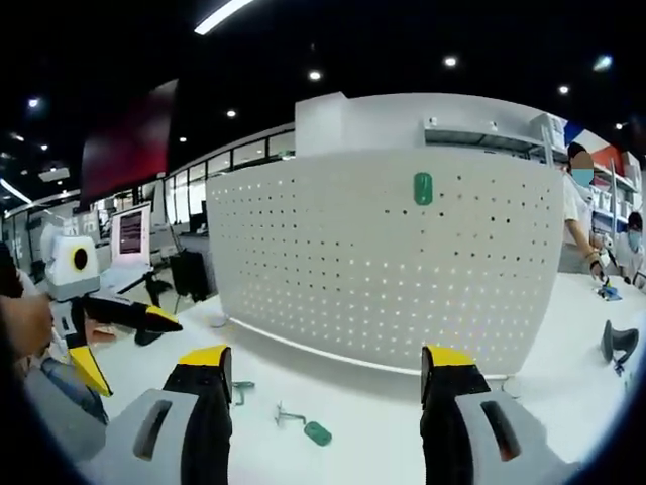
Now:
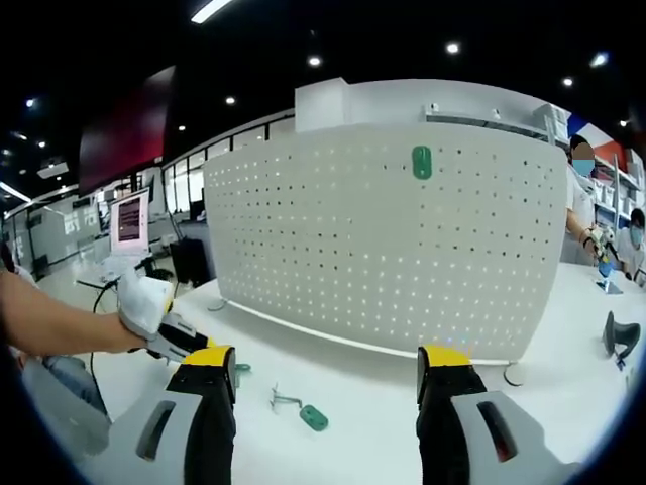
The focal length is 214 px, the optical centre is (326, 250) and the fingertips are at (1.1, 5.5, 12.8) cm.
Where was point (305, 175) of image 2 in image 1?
[308, 199]
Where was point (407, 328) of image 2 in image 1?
[407, 347]
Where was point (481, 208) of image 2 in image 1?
[480, 232]
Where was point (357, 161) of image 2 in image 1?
[359, 186]
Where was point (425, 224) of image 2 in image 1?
[425, 249]
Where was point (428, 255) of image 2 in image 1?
[428, 278]
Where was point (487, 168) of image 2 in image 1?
[485, 192]
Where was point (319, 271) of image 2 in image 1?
[322, 292]
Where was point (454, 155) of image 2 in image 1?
[454, 180]
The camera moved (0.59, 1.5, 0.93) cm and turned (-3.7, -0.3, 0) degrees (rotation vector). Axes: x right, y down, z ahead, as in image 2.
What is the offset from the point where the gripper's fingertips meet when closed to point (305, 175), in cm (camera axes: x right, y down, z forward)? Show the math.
In image 1: (308, 199)
Lens distortion: small
Without the rotation = (308, 199) rotated by (3.7, 0.3, 0) degrees = (309, 184)
Shift in y = 184 − 175 = 9 px, too small to triangulate
Estimated depth ≈ 32.0 cm
Right of the camera ≈ -3.3 cm
Down from the camera ≈ -11.7 cm
From the fingertips = (right, down, depth) − fingertips = (-3.3, -11.7, 32.0) − (1.1, 5.5, 12.8) = (-4.4, -17.2, 19.2) cm
Between the fingers? no
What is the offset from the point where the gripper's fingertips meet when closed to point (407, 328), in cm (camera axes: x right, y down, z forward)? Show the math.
In image 1: (407, 347)
Lens distortion: too large to triangulate
Estimated depth ≈ 31.6 cm
Right of the camera ≈ 13.3 cm
Down from the camera ≈ 12.9 cm
From the fingertips = (right, down, depth) − fingertips = (13.3, 12.9, 31.6) − (1.1, 5.5, 12.8) = (12.2, 7.4, 18.8) cm
Between the fingers? no
